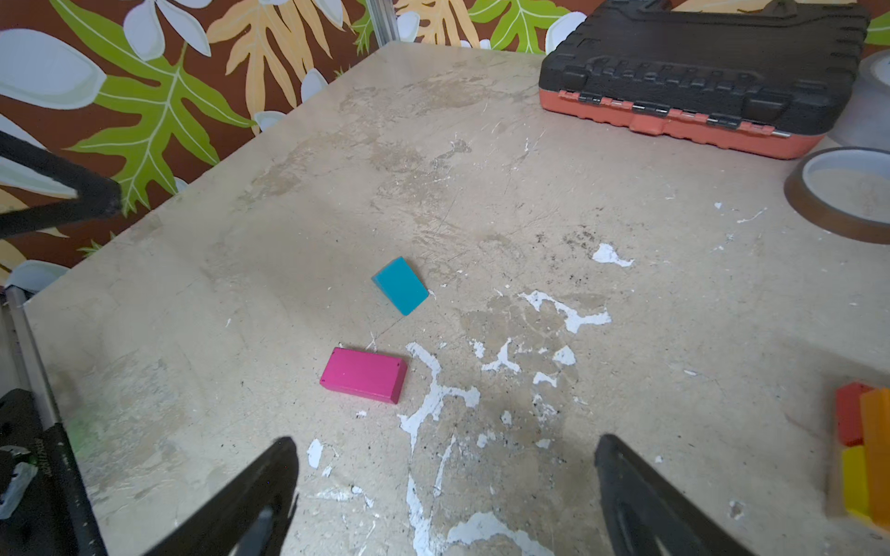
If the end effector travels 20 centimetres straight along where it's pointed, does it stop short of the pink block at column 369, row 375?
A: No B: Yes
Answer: A
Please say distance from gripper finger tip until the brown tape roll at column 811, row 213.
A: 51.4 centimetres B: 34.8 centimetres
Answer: B
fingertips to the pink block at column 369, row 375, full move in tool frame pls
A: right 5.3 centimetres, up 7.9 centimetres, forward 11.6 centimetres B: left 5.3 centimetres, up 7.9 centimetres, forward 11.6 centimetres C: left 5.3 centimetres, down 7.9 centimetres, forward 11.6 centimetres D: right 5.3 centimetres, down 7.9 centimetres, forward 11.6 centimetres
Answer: C
